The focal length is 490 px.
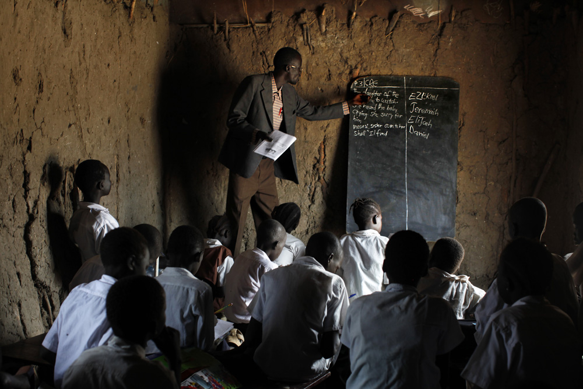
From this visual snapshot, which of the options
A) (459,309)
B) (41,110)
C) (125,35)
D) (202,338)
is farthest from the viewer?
(125,35)

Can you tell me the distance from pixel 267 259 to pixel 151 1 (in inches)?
113

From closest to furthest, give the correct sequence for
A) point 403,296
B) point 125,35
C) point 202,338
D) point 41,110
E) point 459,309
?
point 403,296 < point 202,338 < point 459,309 < point 41,110 < point 125,35

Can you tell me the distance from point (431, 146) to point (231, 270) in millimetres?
2526

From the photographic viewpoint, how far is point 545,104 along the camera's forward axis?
4398mm

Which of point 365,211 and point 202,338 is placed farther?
point 365,211

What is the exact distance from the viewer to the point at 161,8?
14.7ft

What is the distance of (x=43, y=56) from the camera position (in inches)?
117

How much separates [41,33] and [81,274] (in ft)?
5.28

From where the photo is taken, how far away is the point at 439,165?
4.51 m

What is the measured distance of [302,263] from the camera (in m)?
2.11

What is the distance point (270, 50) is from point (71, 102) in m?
1.99

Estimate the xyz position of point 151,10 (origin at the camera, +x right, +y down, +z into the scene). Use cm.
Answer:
(-124, -163, 431)

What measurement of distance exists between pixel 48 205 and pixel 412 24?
11.3 ft

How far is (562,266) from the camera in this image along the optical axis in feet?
6.42

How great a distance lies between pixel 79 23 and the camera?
10.9 feet

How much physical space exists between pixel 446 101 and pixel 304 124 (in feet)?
4.36

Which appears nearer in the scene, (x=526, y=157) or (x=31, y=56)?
(x=31, y=56)

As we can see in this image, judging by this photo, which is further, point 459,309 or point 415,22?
point 415,22

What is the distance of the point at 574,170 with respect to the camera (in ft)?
13.8

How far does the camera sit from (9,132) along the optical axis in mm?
2676

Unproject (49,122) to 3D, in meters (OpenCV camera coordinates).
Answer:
(-1.50, -0.45, 3.02)

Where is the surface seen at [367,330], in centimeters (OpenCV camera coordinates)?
(26, 47, 169)
